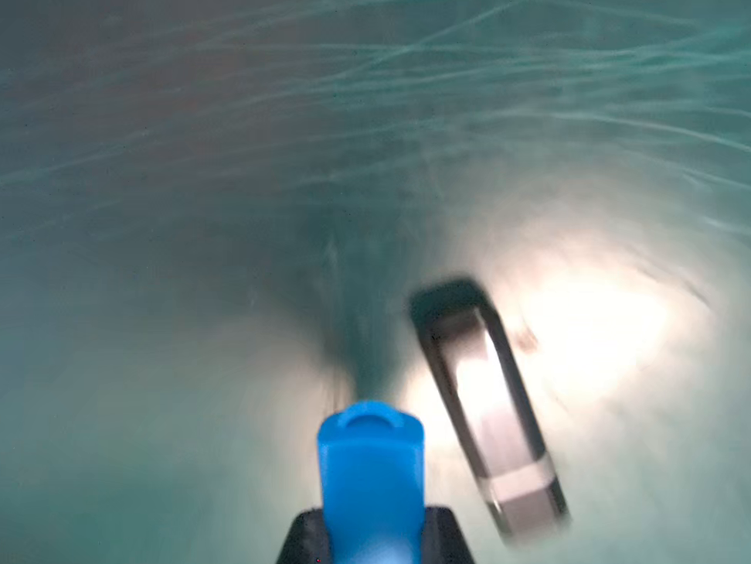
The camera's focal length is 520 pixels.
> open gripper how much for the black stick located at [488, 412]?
1.8 centimetres
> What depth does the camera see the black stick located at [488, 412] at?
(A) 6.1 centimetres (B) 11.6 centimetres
(B) 11.6 centimetres
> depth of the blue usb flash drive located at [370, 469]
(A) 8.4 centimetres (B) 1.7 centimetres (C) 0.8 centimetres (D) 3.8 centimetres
(A) 8.4 centimetres
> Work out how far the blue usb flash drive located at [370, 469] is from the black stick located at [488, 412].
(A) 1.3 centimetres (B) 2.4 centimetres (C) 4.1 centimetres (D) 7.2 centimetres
(C) 4.1 centimetres
